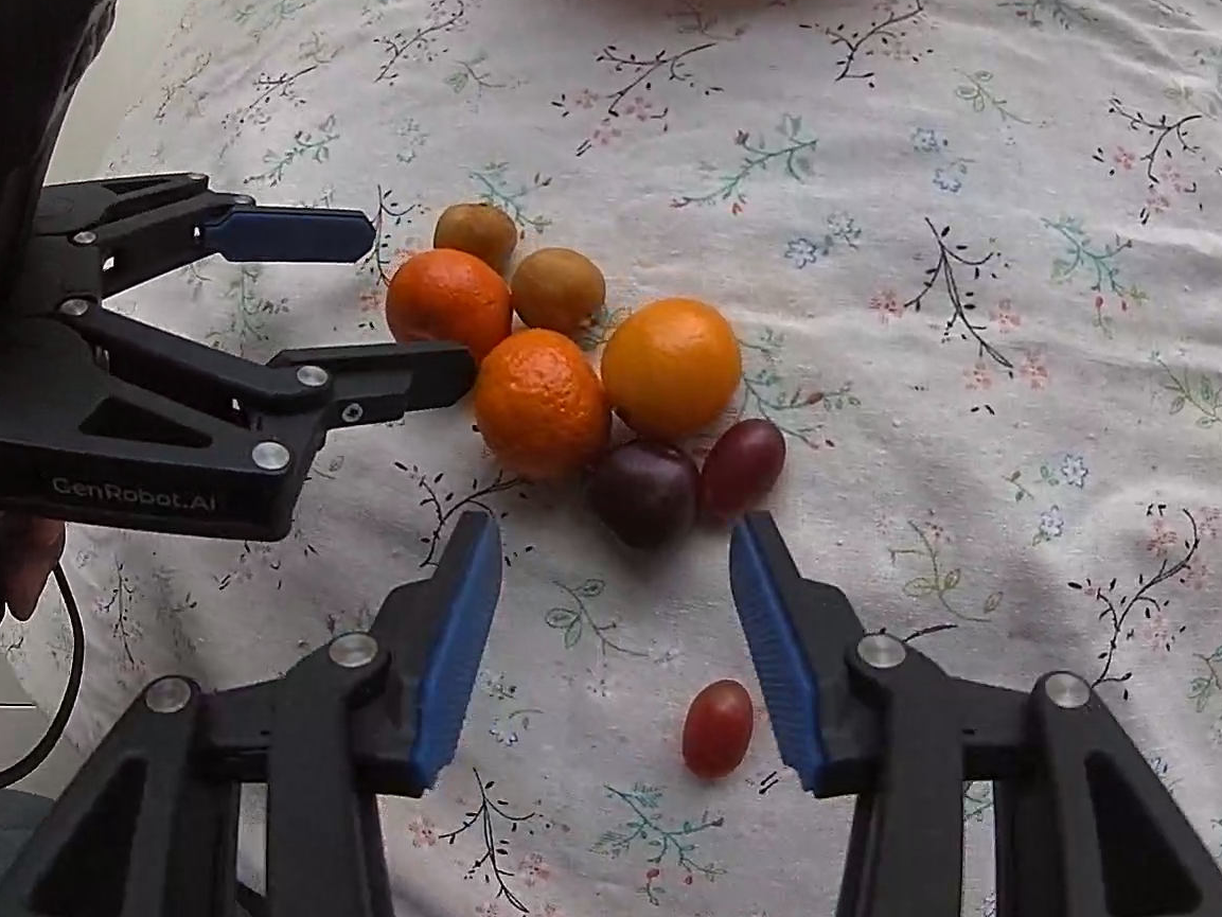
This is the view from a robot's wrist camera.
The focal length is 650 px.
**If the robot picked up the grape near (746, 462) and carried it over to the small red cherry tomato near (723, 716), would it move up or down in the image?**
down

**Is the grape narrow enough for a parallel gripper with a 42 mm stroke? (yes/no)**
yes

